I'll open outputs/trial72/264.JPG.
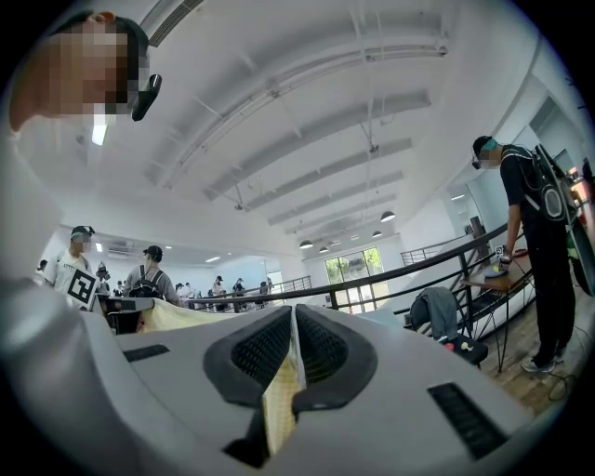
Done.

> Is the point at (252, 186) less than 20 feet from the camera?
yes
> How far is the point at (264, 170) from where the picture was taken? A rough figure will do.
11 feet
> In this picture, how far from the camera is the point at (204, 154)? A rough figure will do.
7 feet
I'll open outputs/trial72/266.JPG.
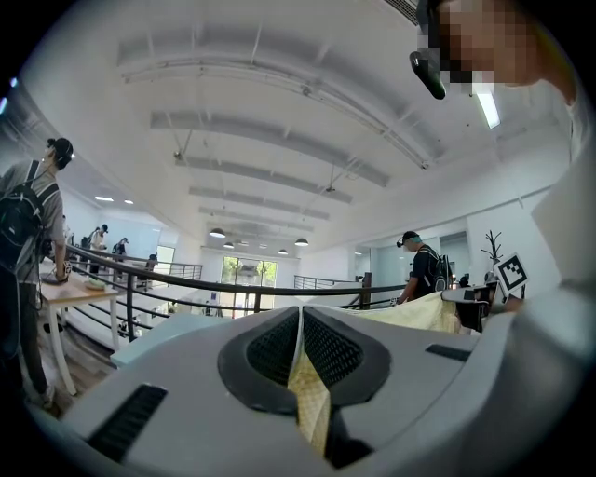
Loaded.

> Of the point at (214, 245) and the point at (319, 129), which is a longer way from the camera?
the point at (214, 245)
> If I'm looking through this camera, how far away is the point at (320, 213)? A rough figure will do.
19 feet
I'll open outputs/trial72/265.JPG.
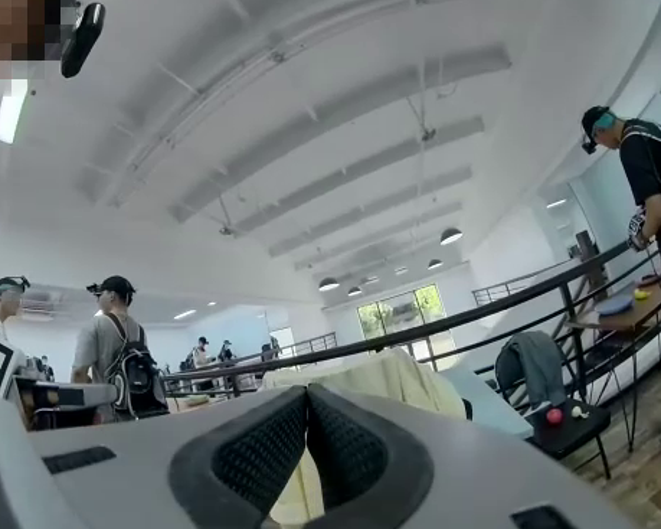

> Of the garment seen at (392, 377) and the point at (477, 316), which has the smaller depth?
the garment seen at (392, 377)
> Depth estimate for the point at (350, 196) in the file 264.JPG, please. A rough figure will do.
16 feet
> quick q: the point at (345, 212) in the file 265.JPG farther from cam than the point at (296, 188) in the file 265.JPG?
yes
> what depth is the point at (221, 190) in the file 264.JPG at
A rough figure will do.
11 feet
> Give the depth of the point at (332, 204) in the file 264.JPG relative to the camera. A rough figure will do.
18 feet
